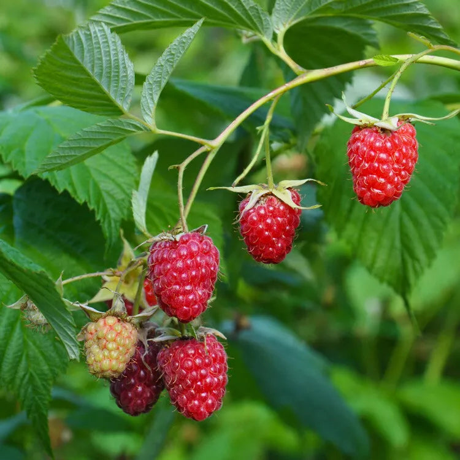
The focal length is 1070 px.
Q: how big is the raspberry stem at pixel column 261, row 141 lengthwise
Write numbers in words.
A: one inch
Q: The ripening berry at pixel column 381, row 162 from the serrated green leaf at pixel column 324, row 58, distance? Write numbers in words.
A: four inches
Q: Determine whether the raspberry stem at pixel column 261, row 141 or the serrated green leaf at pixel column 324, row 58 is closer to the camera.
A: the raspberry stem
